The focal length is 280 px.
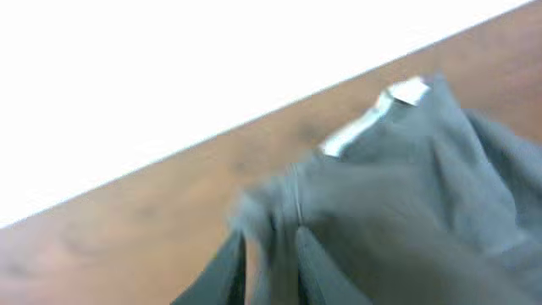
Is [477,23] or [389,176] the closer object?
[389,176]

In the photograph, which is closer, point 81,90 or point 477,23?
point 81,90

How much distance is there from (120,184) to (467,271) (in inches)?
16.31

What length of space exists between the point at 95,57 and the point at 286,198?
257mm

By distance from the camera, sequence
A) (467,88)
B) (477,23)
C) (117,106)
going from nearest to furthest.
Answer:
1. (467,88)
2. (117,106)
3. (477,23)

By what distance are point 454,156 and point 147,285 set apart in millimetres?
321

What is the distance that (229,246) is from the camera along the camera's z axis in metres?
0.081

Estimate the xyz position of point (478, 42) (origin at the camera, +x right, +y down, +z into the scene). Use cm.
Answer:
(27.0, -13.9, 35.0)

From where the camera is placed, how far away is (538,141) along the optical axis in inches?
9.63

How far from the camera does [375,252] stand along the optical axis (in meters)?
0.222

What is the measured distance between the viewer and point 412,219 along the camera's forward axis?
0.226m

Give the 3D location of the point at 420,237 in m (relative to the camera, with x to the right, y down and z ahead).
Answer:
(0.120, 0.068, 0.216)

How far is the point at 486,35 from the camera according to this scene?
354 mm

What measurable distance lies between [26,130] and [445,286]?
0.464 meters

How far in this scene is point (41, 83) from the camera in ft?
0.994

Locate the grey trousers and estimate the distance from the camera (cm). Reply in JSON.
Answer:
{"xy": [406, 195], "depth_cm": 24.0}

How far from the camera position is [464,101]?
0.299m

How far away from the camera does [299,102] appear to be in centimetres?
38.6
